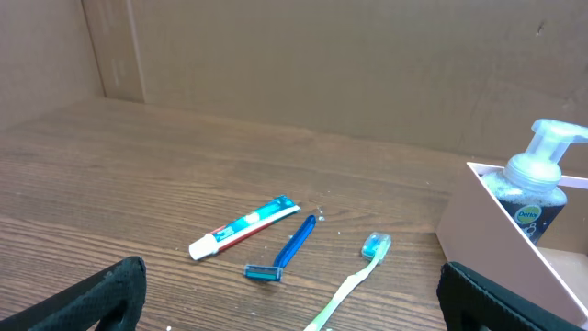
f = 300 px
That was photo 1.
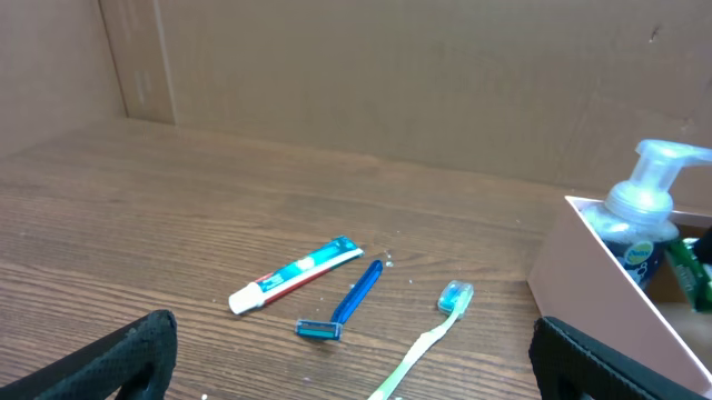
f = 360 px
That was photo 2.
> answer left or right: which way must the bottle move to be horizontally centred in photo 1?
left
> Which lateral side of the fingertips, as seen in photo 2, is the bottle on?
right
